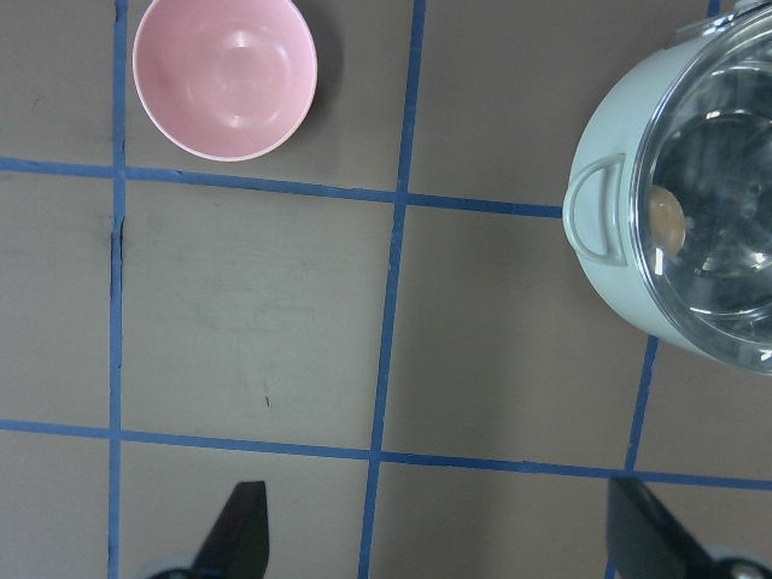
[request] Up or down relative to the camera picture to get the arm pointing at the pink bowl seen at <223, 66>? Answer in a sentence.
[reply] For pointing at the pink bowl seen at <223, 66>, the required shift in the wrist image is up.
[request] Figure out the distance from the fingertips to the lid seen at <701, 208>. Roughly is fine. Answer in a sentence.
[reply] Right now, the lid seen at <701, 208> is 391mm from the gripper tips.
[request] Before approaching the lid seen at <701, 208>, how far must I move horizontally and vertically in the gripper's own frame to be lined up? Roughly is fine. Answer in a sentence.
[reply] The in-plane displacement from the gripper axis to the lid seen at <701, 208> amounts to 237mm right and 93mm up.
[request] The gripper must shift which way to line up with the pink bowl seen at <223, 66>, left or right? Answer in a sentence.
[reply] Relative to the end effector, the pink bowl seen at <223, 66> falls on the left.
